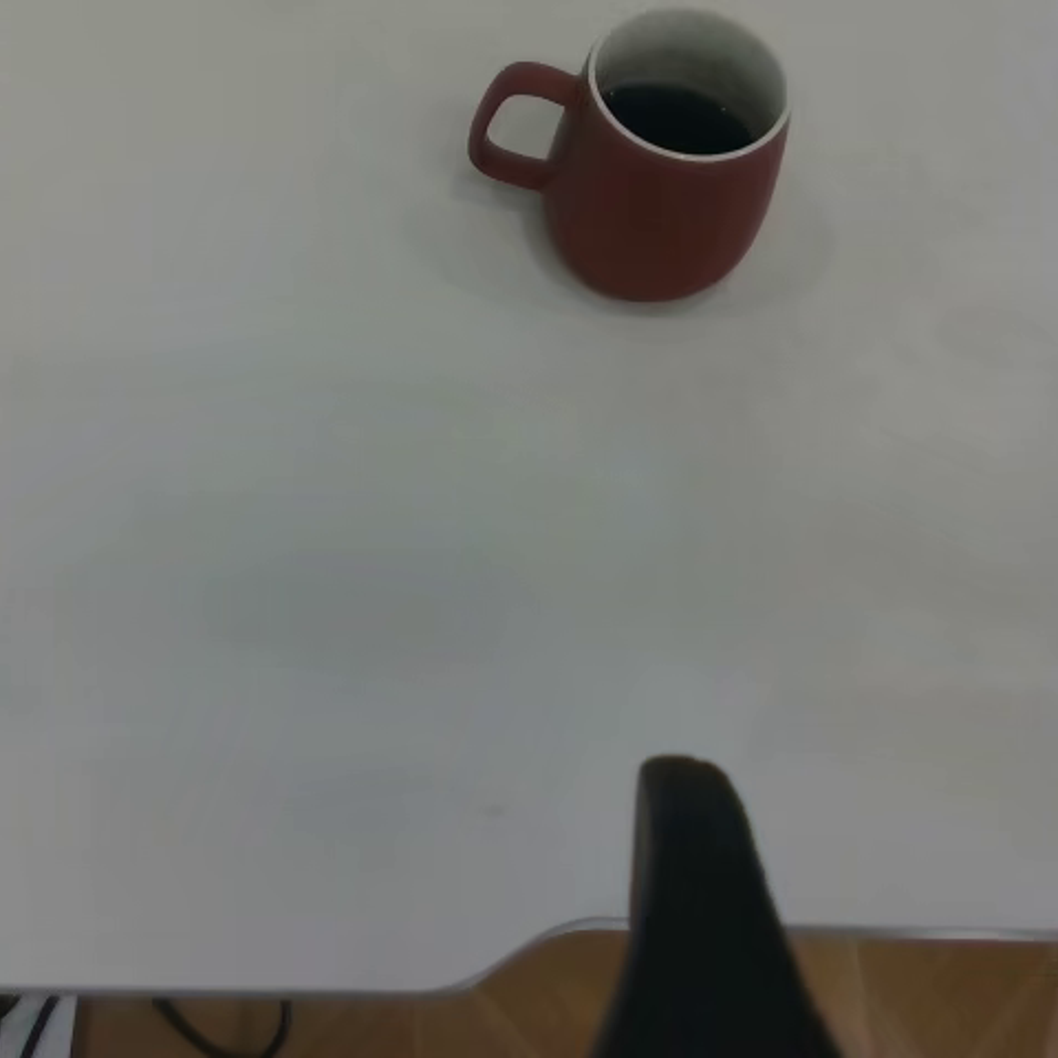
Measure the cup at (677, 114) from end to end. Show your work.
Physical size ≈ 11.3 cm
Endpoints: (548, 233), (759, 40)
Size in pixels = √((759 − 548)² + (233 − 40)²) = 286 px
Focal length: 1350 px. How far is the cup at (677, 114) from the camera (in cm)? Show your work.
Distance = focal length × physical size / size in pixels = 1350 × 11.3 / 286 = 53.3 cm
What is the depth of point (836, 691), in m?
0.52
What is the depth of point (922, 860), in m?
0.49
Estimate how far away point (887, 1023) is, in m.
1.52
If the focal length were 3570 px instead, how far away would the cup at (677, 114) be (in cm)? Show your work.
Distance = focal length × physical size / size in pixels = 3570 × 11.3 / 286 = 141.1 cm
